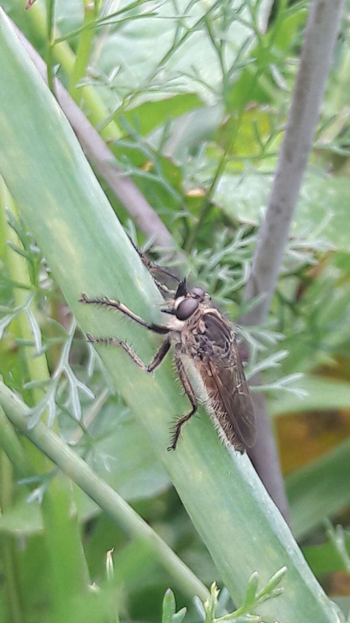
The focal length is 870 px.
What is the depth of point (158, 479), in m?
0.102
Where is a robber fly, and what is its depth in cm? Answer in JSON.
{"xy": [197, 357], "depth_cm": 9.4}
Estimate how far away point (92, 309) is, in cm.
7.1
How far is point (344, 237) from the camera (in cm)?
10.6
